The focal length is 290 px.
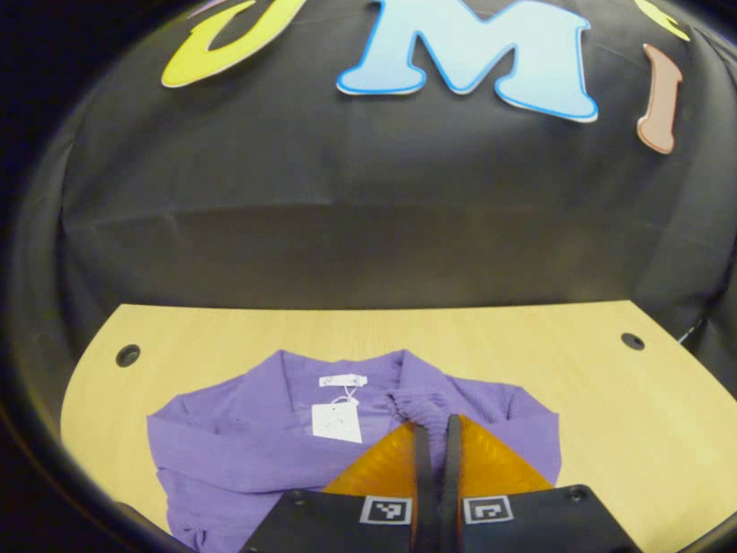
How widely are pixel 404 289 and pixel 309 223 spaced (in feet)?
0.636

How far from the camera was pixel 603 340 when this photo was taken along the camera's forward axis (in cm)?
36.4

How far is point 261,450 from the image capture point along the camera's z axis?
221mm

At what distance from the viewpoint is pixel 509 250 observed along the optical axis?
0.428 metres

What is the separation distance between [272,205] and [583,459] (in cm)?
55.2

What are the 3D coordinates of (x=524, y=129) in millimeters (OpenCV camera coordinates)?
(213, -254, 328)

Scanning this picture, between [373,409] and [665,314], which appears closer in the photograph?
[373,409]

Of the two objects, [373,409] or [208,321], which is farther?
[208,321]

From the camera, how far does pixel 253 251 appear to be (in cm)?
44.3

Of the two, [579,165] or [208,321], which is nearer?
[579,165]

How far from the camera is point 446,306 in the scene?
0.488 meters

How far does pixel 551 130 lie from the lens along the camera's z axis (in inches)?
12.61

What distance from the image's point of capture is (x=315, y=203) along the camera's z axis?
1.327ft

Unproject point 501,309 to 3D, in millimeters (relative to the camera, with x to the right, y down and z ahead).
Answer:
(234, 67, 468)

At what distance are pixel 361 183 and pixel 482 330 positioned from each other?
314 mm

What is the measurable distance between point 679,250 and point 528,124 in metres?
0.534

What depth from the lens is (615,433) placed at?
0.197 meters
